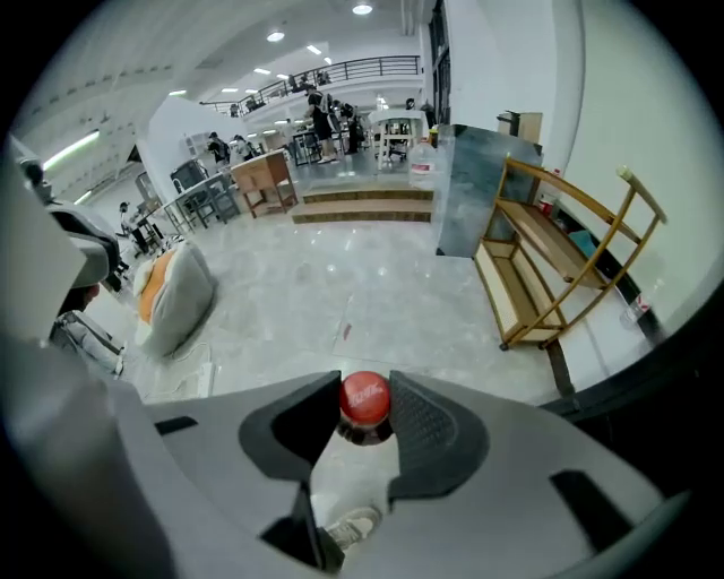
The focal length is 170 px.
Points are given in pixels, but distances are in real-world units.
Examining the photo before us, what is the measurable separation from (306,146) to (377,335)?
487.9 centimetres

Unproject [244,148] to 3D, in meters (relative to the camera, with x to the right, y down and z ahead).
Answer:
(-3.357, -3.933, 3.428)

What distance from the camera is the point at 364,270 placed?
44.50 inches

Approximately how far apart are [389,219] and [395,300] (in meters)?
0.993

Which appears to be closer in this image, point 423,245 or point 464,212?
point 464,212

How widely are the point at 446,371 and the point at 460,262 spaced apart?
77.2cm

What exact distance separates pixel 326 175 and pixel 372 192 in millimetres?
1248

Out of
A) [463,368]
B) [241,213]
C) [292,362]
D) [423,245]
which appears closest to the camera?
[463,368]

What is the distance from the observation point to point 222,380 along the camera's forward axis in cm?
68.0

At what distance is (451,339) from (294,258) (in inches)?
48.84

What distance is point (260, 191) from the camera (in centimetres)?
219.3

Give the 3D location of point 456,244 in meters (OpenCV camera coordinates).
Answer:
(0.636, -0.299, 1.080)

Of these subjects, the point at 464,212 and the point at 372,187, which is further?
the point at 372,187

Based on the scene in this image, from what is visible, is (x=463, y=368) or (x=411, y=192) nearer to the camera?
(x=463, y=368)

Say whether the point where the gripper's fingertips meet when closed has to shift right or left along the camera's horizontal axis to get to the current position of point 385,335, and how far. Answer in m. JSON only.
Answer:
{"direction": "right", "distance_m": 0.108}

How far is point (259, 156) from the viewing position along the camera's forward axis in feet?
5.319

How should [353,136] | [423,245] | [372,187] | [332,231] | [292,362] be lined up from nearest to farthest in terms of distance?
[292,362]
[423,245]
[332,231]
[372,187]
[353,136]

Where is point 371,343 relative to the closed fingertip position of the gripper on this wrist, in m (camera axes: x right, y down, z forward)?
(0.042, 0.206, 0.675)

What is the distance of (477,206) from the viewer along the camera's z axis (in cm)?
85.2

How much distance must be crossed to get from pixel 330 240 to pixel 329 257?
25.1cm

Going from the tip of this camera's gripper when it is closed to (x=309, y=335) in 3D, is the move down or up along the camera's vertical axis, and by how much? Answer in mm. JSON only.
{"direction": "down", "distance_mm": 189}

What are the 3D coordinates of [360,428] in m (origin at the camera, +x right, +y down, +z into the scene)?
(-0.002, 0.085, 0.087)

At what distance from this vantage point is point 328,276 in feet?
3.710

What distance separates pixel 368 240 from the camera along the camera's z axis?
139.3cm

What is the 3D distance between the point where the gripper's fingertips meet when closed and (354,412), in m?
0.027

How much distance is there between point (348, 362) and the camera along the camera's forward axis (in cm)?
72.6

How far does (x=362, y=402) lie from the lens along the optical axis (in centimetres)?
9.2
